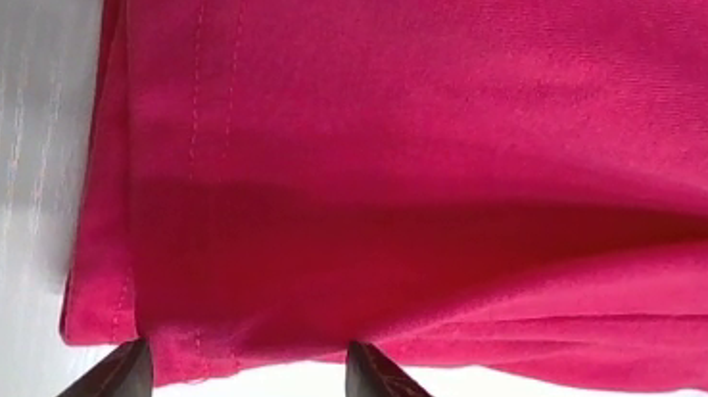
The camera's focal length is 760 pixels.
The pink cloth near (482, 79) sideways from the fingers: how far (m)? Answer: 0.042 m right
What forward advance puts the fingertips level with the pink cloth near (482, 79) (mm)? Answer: about 29 mm
